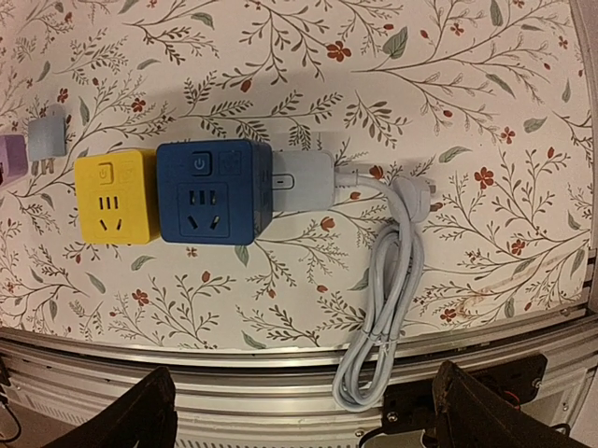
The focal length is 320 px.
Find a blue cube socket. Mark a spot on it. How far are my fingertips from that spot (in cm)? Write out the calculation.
Where the fingertips would meet: at (304, 386), depth ~ 9.3 cm
Blue cube socket: at (215, 184), depth ~ 17.0 cm
Ahead = object depth - fingertip depth = 17.0 - 9.3 = 7.7 cm
Right of the fingertips ~ -4.8 cm
Down from the fingertips ~ -7.3 cm
Straight-line distance = sqrt(ahead**2 + right**2 + down**2) = sqrt(7.7**2 + (-4.8)**2 + (-7.3)**2) = 11.6 cm
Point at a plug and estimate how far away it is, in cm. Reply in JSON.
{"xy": [416, 193], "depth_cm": 23.5}
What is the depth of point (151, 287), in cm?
28.3
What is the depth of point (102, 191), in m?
0.18
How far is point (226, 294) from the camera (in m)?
0.28
